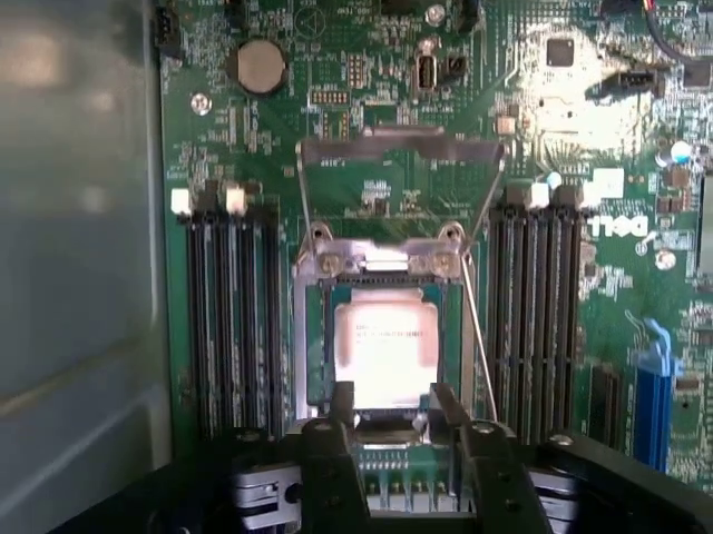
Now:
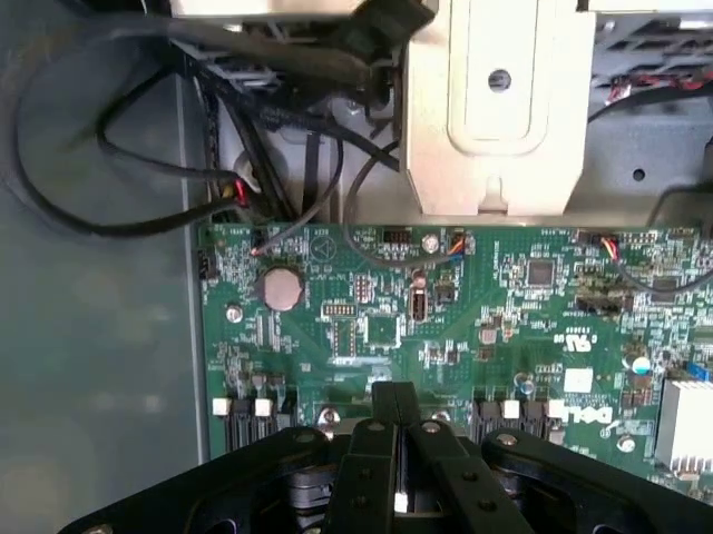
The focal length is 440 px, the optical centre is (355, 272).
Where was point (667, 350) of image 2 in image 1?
[705, 145]
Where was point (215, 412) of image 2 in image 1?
[174, 211]
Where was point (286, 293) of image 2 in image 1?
[266, 69]
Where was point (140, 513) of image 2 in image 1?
on the gripper
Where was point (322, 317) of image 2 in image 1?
[309, 107]
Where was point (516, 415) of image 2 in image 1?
[543, 202]
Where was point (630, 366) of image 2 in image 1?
[665, 161]
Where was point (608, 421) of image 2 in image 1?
[644, 233]
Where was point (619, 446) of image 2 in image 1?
[658, 263]
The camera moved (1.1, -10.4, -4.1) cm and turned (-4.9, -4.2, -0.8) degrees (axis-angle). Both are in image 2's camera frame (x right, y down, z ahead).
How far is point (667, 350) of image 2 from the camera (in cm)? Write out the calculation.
Match in image 1: (705, 145)
Lens distortion: small
With the camera's turn undone = (705, 145) rotated by (4.9, 4.2, 0.8) degrees = (775, 99)
Shift in y = 99 − 350 = -251 px
Pixels from centre = 99 − 272 = -173 px
Depth = (focal length × move down − pixels from centre × move ahead) ÷ shift = (440 × (-10.4) − (-173) × (-4.1)) ÷ (-251) = (-4576 − 709.3) ÷ (-251) = -5285.3 ÷ (-251) = 21.1 cm
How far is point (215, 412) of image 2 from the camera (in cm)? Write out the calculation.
Match in image 1: (174, 211)
Lens distortion: small
With the camera's turn undone = (174, 211) rotated by (4.9, 4.2, 0.8) degrees = (209, 172)
Shift in y = 172 − 412 = -240 px
Pixels from centre = 172 − 272 = -100 px
Depth = (focal length × move down − pixels from centre × move ahead) ÷ shift = (440 × (-10.4) − (-100) × (-4.1)) ÷ (-240) = (-4576 − 410) ÷ (-240) = -4986 ÷ (-240) = 20.8 cm
